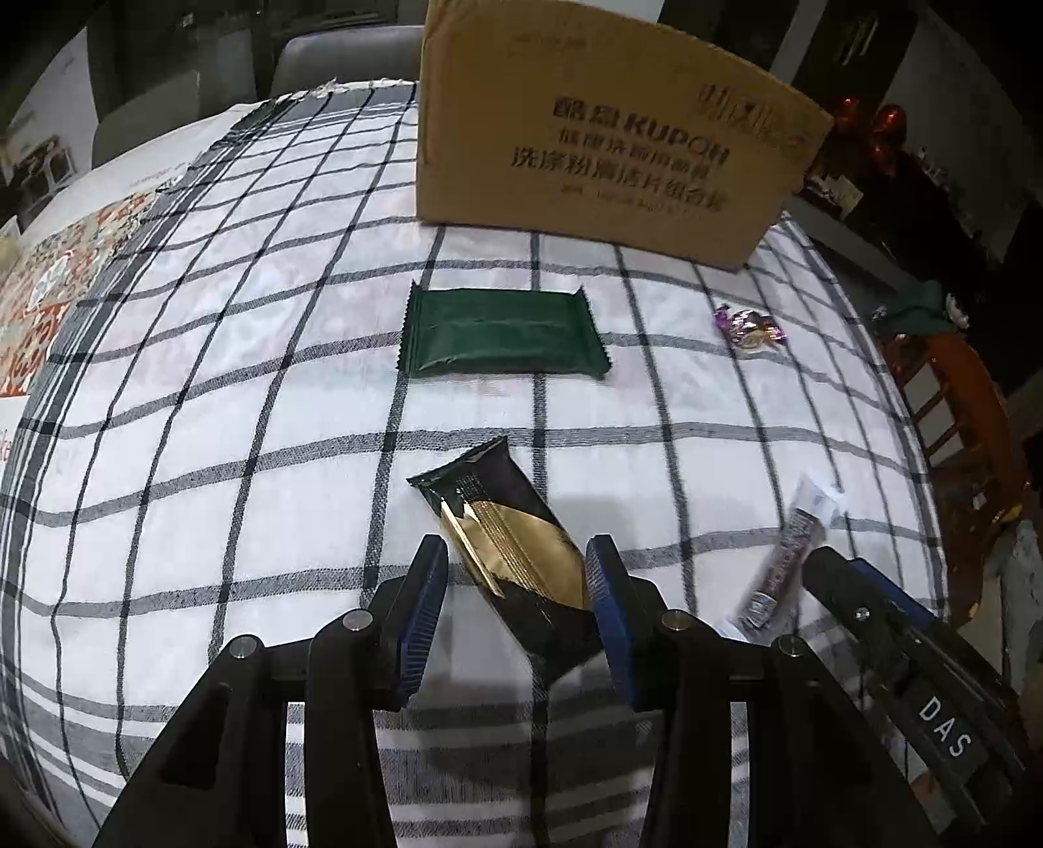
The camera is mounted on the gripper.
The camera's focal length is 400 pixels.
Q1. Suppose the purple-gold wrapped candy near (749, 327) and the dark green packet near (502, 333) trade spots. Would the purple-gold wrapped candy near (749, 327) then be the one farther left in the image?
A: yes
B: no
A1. A: yes

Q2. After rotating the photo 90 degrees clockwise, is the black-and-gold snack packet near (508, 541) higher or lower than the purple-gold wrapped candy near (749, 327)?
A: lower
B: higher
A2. B: higher

